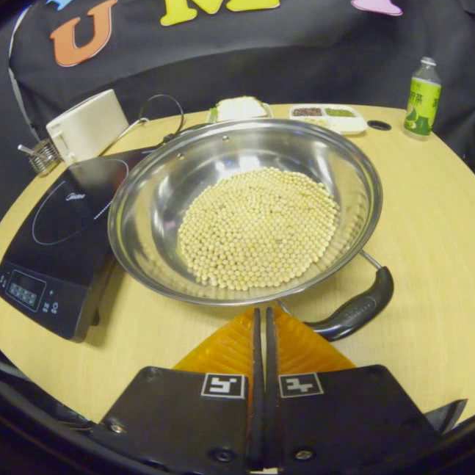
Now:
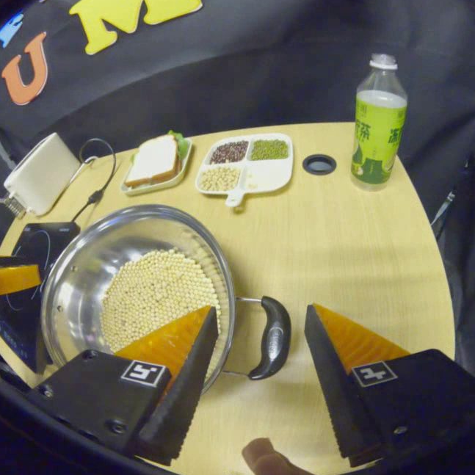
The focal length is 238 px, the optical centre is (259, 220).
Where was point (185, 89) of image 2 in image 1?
[253, 69]
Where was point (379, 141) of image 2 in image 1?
[427, 105]
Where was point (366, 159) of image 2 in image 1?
[419, 117]
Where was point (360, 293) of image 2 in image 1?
[442, 189]
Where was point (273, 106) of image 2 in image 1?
[322, 93]
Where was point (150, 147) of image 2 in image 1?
[232, 103]
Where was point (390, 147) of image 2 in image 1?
[433, 110]
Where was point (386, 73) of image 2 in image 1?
[429, 67]
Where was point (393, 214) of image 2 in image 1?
[442, 156]
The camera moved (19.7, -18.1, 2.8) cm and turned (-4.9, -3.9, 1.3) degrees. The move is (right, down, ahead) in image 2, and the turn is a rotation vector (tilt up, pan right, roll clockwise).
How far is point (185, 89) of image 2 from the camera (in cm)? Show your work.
In image 1: (253, 69)
Lens distortion: too large to triangulate
Depth: about 50.5 cm
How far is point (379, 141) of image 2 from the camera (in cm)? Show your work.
In image 1: (427, 105)
Lens distortion: too large to triangulate
Depth: about 25.3 cm
